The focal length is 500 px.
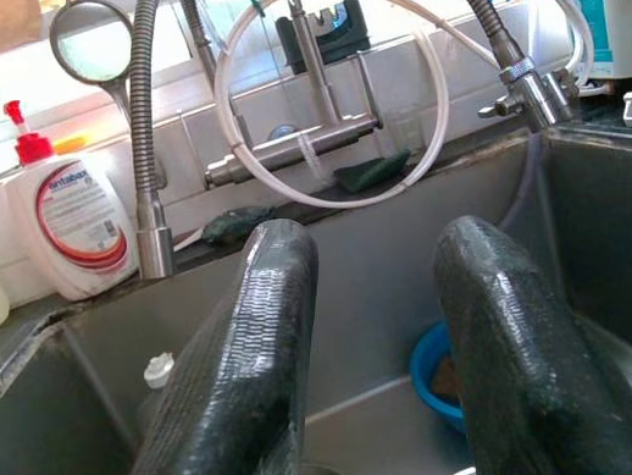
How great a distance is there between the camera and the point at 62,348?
45.4 centimetres

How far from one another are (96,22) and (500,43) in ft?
1.23

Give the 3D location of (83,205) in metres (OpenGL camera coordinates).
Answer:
(-0.214, 0.030, -0.460)

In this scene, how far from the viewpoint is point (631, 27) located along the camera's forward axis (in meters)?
0.40

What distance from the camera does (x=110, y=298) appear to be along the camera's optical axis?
46.4cm

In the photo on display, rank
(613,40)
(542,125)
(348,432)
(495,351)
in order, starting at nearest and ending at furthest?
1. (495,351)
2. (542,125)
3. (613,40)
4. (348,432)

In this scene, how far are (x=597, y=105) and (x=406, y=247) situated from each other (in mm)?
235

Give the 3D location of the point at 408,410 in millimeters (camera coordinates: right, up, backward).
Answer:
(94, -176, -500)

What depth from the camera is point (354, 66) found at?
49.0 cm

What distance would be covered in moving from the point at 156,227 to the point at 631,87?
43.8 cm

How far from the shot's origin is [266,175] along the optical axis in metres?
0.46

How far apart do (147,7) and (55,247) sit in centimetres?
23.5

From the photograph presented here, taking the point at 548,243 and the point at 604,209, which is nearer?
the point at 604,209

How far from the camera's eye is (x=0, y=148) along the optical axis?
55.6 cm

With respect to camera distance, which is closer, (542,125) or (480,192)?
(542,125)

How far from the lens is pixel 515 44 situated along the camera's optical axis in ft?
1.07

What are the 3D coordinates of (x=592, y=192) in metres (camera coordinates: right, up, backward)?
(0.254, 0.042, -0.431)

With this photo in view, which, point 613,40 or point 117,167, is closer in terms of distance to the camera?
point 613,40

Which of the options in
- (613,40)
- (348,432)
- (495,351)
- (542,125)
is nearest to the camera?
(495,351)

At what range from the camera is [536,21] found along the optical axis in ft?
1.64

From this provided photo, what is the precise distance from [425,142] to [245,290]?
0.48 m

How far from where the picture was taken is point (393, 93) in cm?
50.3

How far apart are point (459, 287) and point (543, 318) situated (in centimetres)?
2.1
